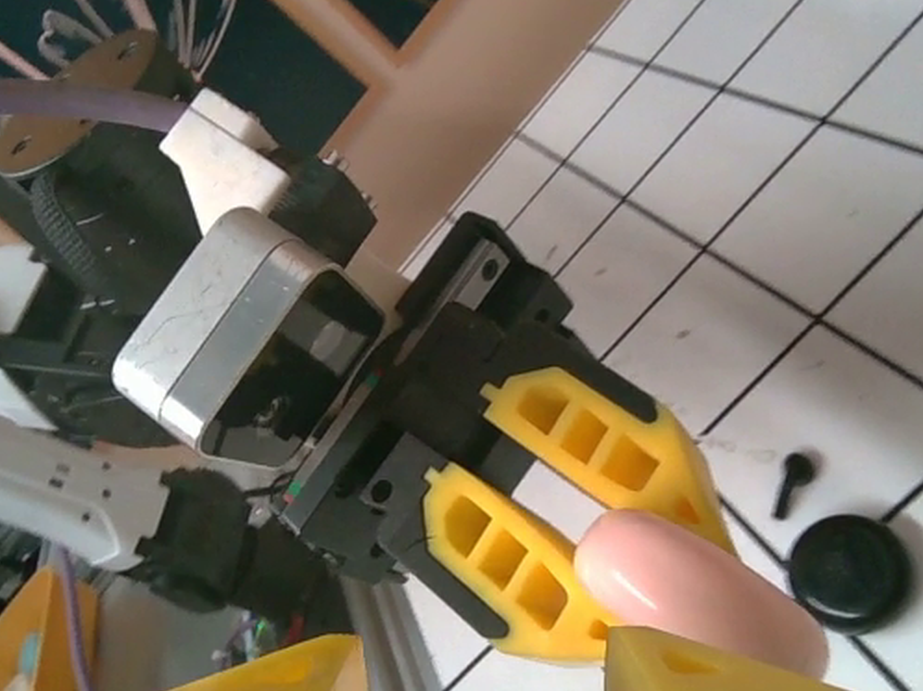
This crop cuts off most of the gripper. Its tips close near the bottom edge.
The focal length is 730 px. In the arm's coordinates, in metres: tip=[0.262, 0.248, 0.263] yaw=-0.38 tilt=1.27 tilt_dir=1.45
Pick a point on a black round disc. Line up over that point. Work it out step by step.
Black round disc: at (851, 571)
Spot straight below the gripper: below the image
Gap right in the image ~ -0.001 m
Gap up in the image ~ 0.104 m
Image right, in the arm's axes = (cos(yaw), sin(yaw)) = (cos(-0.38), sin(-0.38)) = (0.929, -0.371)
Image up, in the arm's axes = (-sin(yaw), cos(yaw)) = (0.371, 0.929)
Move = gap right * image right + gap up * image up = -0.001 * (0.929, -0.371) + 0.104 * (0.371, 0.929) = (0.038, 0.097) m
New position = tip + move = (0.262, 0.248) + (0.038, 0.097) = (0.300, 0.345) m
Distance to move = sqrt(0.038**2 + 0.097**2) = 0.104 m
Lined up already (within 0.02 m)? 0.104 >= 0.02, so no
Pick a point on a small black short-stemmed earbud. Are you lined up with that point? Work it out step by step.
Small black short-stemmed earbud: at (792, 482)
Spot straight below the gripper: below the image
Gap right in the image ~ -0.012 m
Gap up in the image ~ 0.157 m
Image right, in the arm's axes = (cos(yaw), sin(yaw)) = (cos(-0.38), sin(-0.38)) = (0.929, -0.371)
Image up, in the arm's axes = (-sin(yaw), cos(yaw)) = (0.371, 0.929)
Move = gap right * image right + gap up * image up = -0.012 * (0.929, -0.371) + 0.157 * (0.371, 0.929) = (0.047, 0.150) m
New position = tip + move = (0.262, 0.248) + (0.047, 0.150) = (0.309, 0.398) m
Distance to move = sqrt(0.047**2 + 0.150**2) = 0.157 m
Lined up (within 0.02 m)? 0.157 >= 0.02, so no
